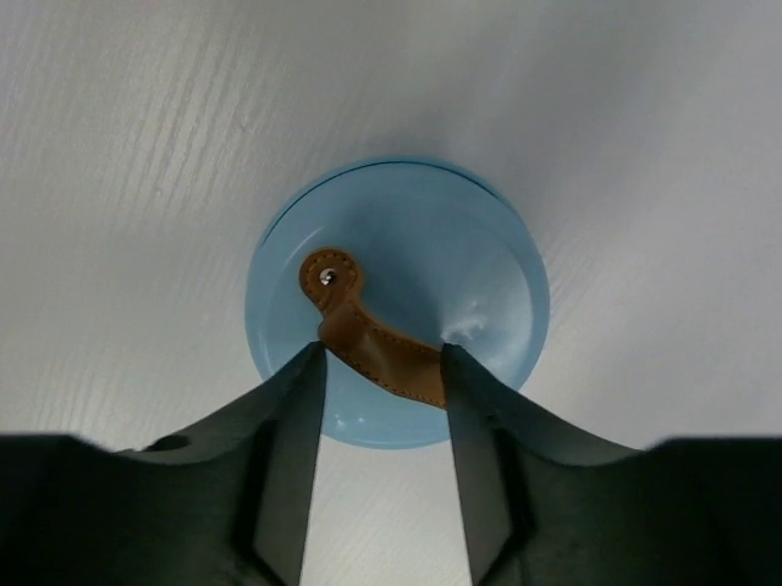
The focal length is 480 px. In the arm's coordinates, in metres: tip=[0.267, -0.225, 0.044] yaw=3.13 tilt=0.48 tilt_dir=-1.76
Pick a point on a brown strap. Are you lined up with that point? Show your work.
Brown strap: at (403, 365)
Going straight down, the gripper lands at: (386, 359)
Gap right in the image ≈ 0.006 m
Gap up in the image ≈ -0.001 m
Image right, in the arm's axes = (cos(yaw), sin(yaw)) = (cos(3.13), sin(3.13)) = (-1.000, 0.012)
Image up, in the arm's axes = (-sin(yaw), cos(yaw)) = (-0.012, -1.000)
Move = gap right × image right + gap up × image up = 0.006 × (-1.000, 0.012) + (-0.001) × (-0.012, -1.000) = (-0.006, 0.001) m
New position = tip + move = (0.267, -0.225) + (-0.006, 0.001) = (0.261, -0.224) m
Length of the move = √((-0.006)² + 0.001²) = 0.006 m
Lined up (within 0.02 m)? 0.006 < 0.02, so yes
